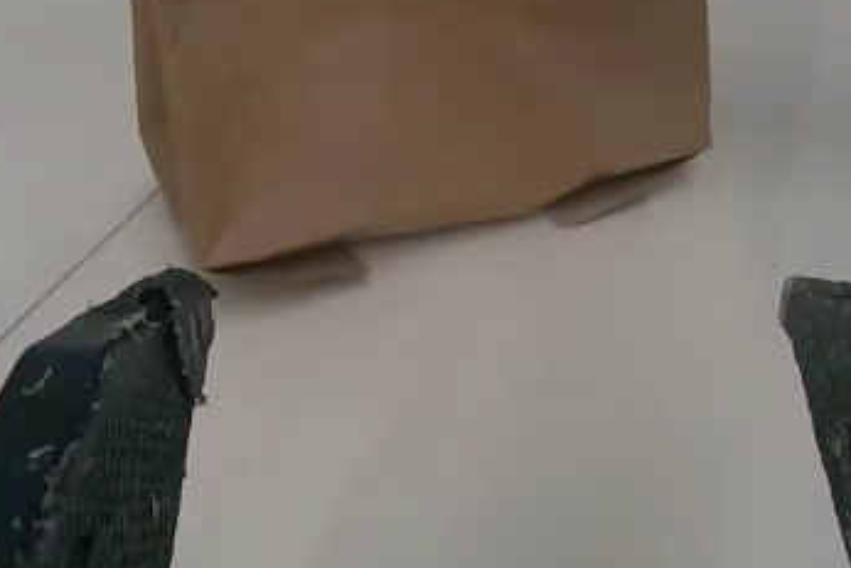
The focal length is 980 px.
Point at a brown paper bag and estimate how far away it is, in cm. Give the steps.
Pixel: (387, 47)
Endpoints: (136, 72), (705, 30)
Apparent size = √((705 - 136)² + (72 - 30)²) = 571 px
Actual size ≈ 20.2 cm
Depth = focal length · actual size / apparent size = 980 · 20.2 / 571 = 34.7 cm
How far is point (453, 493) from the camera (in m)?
0.283
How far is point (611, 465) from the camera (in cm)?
28.7
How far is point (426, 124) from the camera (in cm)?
34.7
